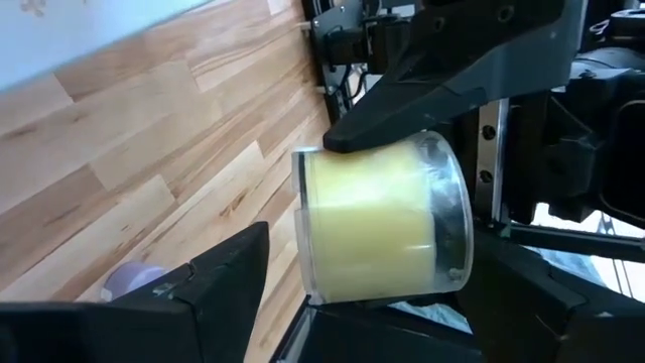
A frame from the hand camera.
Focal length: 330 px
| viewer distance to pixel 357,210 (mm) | 84 |
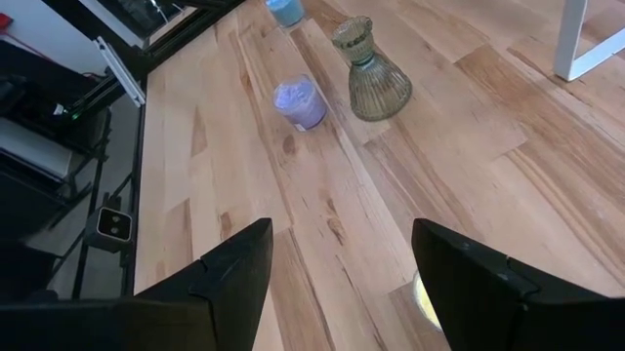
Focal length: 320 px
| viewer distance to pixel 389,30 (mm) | 399 |
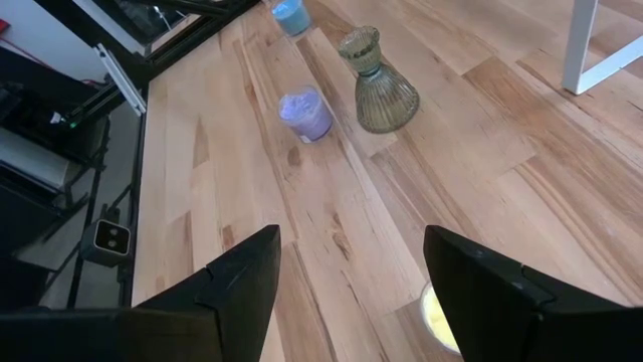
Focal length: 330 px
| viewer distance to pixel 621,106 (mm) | 250 |
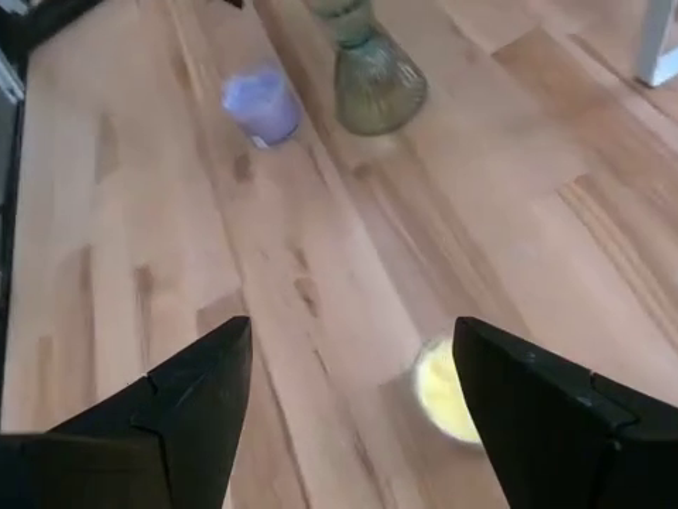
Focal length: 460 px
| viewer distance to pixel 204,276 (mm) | 329 |
